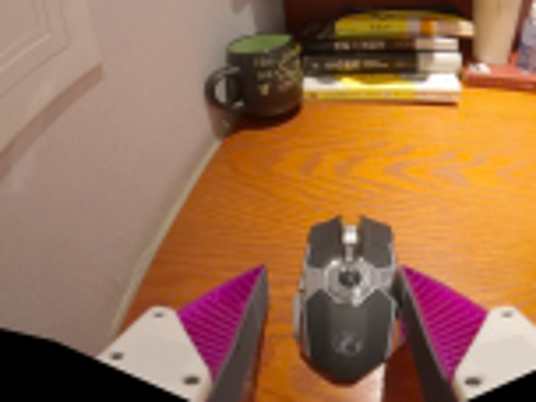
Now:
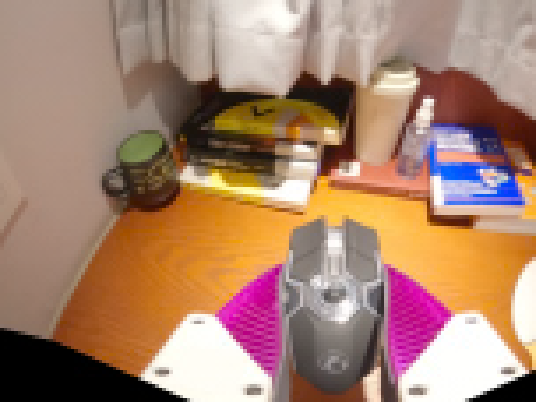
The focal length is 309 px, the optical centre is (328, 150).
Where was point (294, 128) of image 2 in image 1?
[429, 23]
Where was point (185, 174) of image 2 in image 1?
[307, 83]
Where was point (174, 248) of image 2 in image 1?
[324, 155]
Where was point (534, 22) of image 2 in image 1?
out of view
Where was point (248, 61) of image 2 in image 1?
out of view
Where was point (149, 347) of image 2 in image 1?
hidden
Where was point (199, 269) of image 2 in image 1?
[370, 169]
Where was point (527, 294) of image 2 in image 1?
out of view
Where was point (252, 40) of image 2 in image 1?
out of view
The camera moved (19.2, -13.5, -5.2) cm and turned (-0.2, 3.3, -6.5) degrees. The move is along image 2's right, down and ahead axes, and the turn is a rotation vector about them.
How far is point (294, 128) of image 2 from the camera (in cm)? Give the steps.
Match in image 1: (429, 23)
Lens distortion: too large to triangulate
Depth ≈ 45.9 cm
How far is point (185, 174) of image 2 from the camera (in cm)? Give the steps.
Match in image 1: (307, 83)
Lens distortion: too large to triangulate
Depth ≈ 47.0 cm
